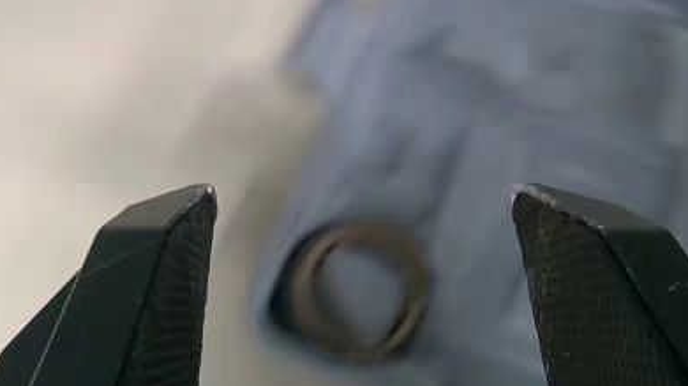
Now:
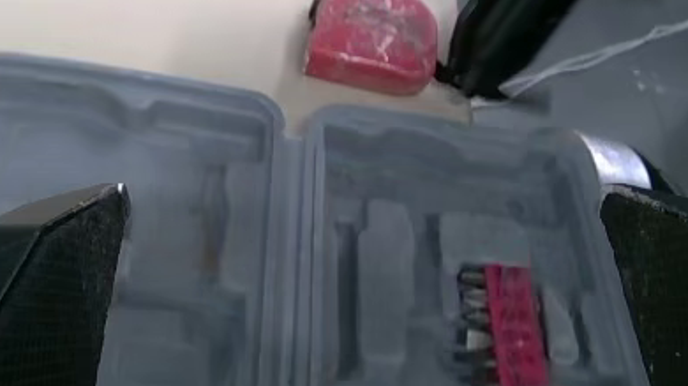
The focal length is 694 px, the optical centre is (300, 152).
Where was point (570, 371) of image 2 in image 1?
out of view
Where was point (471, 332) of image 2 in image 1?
out of view
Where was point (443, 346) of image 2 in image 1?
out of view
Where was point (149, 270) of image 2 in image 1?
[586, 110]
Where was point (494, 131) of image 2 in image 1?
out of view
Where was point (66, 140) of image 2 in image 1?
out of view
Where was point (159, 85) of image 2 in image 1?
out of view
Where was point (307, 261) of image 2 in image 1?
out of view
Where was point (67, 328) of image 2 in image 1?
on the gripper
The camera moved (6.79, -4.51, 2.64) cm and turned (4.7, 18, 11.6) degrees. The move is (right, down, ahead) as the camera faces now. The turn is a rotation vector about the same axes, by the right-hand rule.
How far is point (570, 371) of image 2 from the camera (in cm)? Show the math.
In image 1: out of view, so can't triangulate
Depth ≈ 23.3 cm
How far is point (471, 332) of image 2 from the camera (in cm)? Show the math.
In image 1: out of view, so can't triangulate
Depth ≈ 23.4 cm
